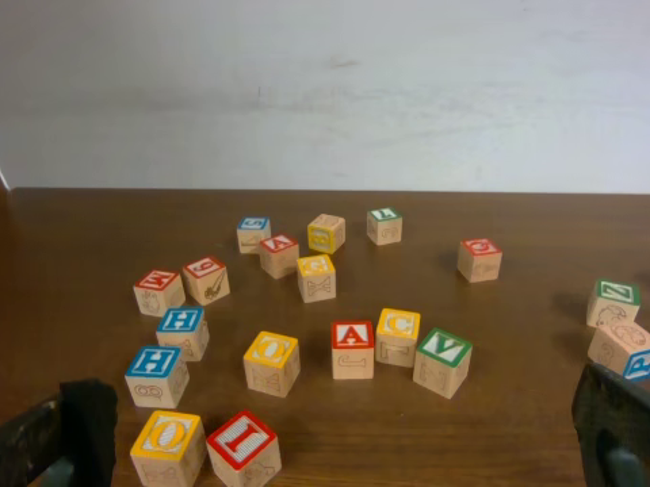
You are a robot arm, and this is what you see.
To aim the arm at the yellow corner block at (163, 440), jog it 95 mm left and 137 mm down.
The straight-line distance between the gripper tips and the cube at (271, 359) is 217 mm.
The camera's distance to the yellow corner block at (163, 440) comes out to 248 mm.
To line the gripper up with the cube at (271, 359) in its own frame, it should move 41 mm left and 133 mm down.
